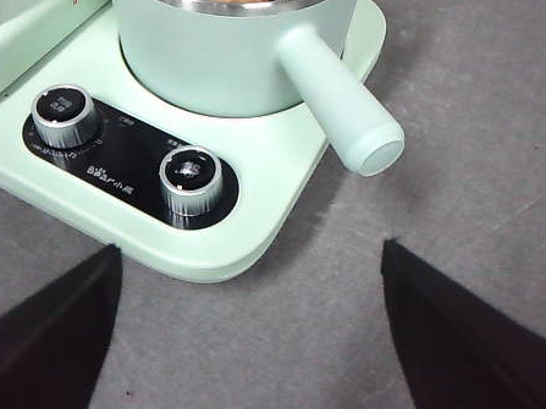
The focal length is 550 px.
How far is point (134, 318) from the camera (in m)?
0.313
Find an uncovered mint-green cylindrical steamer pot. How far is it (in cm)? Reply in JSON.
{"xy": [213, 57], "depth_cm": 29.9}
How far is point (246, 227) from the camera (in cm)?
29.2
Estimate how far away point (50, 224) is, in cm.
34.8
